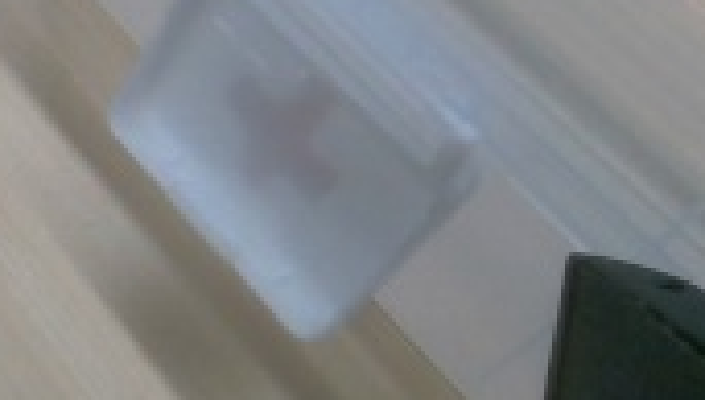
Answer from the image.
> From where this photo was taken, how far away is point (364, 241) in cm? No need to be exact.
Estimated at 18 cm.
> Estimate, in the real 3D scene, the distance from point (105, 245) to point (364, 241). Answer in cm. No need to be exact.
Best guess: 9 cm.
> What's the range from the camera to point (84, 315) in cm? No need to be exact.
Looks like 22 cm.
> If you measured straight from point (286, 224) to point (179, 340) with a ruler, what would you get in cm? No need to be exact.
Best guess: 6 cm.
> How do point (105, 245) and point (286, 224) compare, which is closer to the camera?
Point (286, 224) is nearer the lens.
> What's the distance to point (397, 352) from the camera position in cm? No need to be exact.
Around 24 cm.
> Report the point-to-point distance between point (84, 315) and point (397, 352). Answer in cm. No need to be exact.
I'd say 8 cm.
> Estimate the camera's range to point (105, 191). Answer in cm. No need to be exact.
Somewhere near 24 cm.
